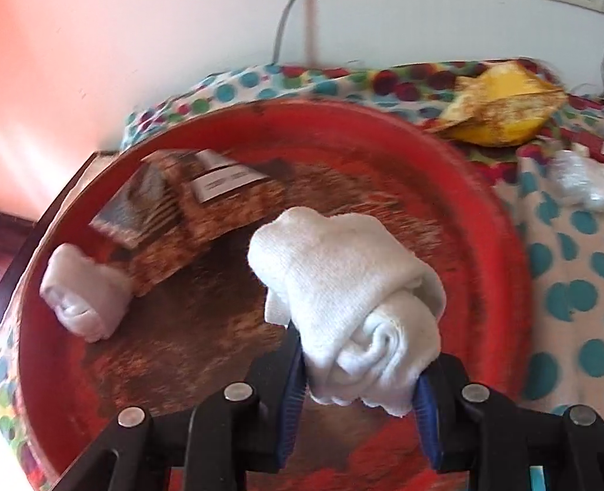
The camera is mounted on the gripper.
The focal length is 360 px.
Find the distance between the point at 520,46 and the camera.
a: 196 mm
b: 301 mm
b
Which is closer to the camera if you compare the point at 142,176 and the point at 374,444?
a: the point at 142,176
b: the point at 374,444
b
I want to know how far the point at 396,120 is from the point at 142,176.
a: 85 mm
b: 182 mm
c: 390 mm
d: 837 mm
b
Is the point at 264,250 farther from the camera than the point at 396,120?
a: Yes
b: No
b
